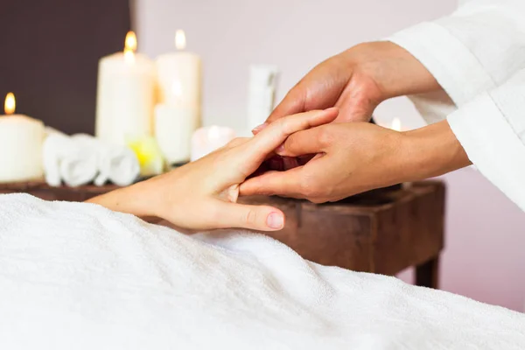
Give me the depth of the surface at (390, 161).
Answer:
87 centimetres.
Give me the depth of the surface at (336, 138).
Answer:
87 centimetres.
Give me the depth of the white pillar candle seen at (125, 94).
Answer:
125 centimetres.
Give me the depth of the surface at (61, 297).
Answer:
68 centimetres.
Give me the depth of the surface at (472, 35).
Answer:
100 centimetres.
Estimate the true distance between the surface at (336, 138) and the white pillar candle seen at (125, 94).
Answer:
44 centimetres.
